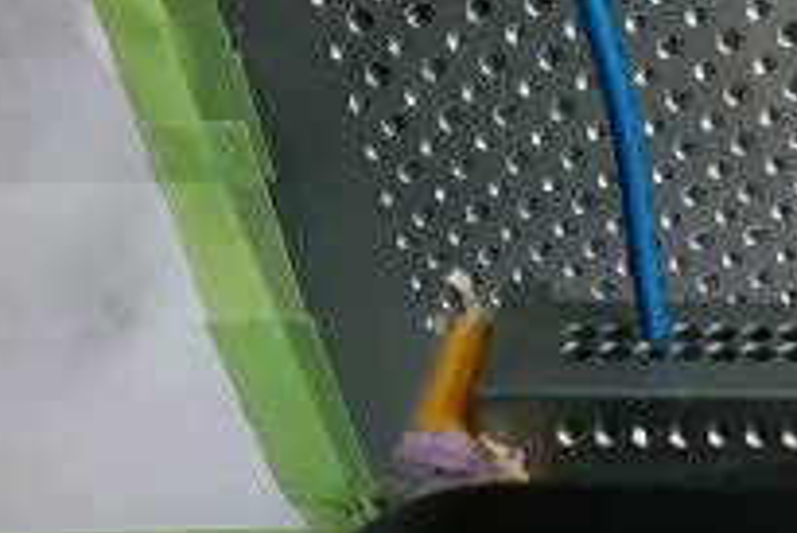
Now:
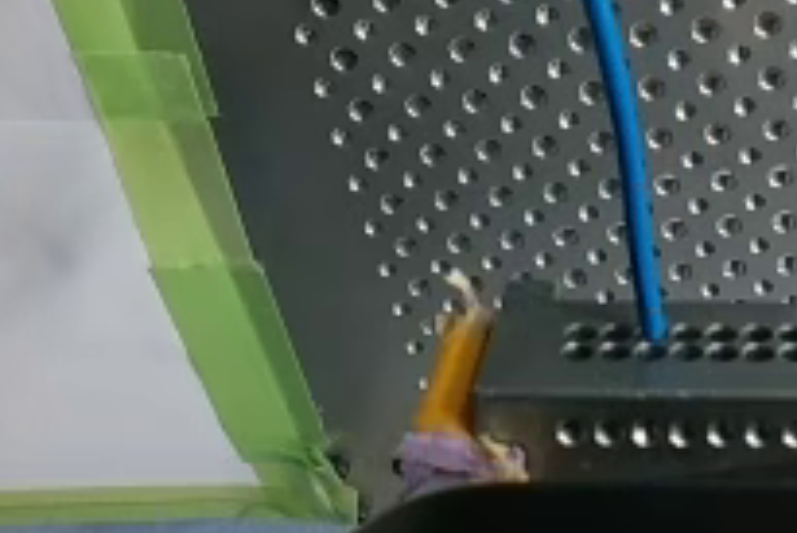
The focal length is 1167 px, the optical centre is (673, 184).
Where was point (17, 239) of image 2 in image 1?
[82, 296]
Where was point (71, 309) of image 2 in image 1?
[132, 362]
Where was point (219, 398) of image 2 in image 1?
[271, 446]
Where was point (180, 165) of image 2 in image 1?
[237, 225]
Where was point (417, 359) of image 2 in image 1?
hidden
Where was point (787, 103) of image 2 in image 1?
out of view
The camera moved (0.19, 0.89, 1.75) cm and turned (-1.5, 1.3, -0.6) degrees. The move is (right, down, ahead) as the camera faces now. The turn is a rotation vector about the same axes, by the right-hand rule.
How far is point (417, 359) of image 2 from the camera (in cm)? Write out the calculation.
Same point in image 1: hidden, so can't triangulate
Depth ≈ 46.7 cm
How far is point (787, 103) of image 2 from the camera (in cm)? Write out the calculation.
Same point in image 1: out of view, so can't triangulate
Depth ≈ 38.8 cm
